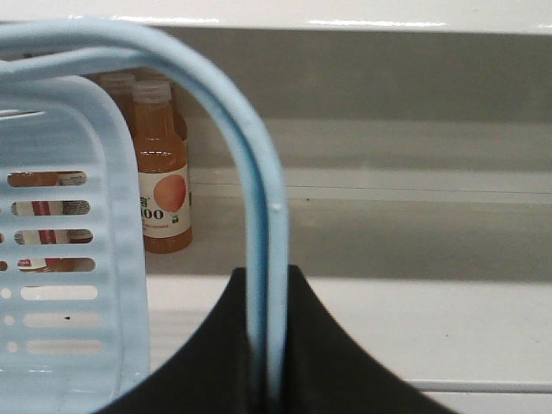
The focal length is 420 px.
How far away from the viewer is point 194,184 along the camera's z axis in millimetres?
619

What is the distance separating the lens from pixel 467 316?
41.9 cm

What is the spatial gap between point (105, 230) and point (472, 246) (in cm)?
45.8

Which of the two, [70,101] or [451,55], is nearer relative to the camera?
[70,101]

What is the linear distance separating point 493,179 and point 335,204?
0.240 meters

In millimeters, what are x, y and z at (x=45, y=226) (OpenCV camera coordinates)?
(-131, 21, 253)

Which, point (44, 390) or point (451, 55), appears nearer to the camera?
point (44, 390)

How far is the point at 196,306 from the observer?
1.396 feet

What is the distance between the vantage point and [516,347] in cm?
38.6

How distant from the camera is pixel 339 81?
1.890 ft

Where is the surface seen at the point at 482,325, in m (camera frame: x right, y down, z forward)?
(0.203, 0.127, 0.408)

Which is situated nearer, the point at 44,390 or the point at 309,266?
the point at 44,390

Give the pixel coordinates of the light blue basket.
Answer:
(70, 285)

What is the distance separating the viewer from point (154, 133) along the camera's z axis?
45.1 centimetres

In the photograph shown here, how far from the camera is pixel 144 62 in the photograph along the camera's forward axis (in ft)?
0.330

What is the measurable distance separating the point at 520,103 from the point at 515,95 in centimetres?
1.4

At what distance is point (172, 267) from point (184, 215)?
0.205 feet

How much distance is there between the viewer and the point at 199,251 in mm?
510
